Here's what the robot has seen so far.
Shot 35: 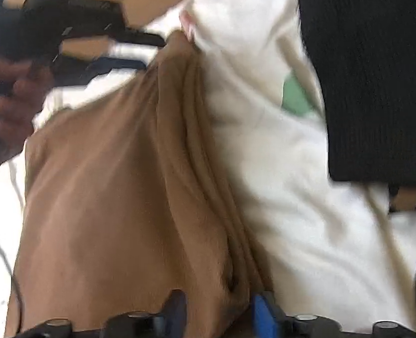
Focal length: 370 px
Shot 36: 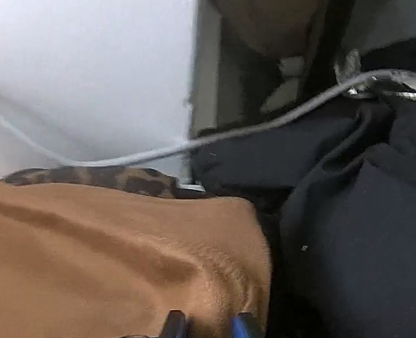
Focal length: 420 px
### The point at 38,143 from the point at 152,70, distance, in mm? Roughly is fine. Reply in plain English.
From the point at 38,143 to the point at 152,70 it is 101 millimetres.

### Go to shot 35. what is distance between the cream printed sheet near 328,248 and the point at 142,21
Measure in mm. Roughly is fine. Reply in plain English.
distance from the cream printed sheet near 328,248 to the point at 142,21 is roughly 476 millimetres

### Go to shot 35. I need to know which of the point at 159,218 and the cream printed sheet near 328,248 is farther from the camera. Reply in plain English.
Comparing the cream printed sheet near 328,248 and the point at 159,218, the more distant object is the point at 159,218.

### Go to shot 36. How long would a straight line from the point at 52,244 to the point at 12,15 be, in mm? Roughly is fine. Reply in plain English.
As the crow flies, the point at 52,244 to the point at 12,15 is 133 millimetres.

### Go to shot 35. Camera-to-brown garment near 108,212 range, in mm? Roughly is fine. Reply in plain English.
In camera coordinates, the brown garment near 108,212 has a depth of 301 millimetres.

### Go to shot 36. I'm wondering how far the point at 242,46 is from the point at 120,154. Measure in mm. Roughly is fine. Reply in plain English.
The distance of the point at 120,154 from the point at 242,46 is about 266 millimetres.

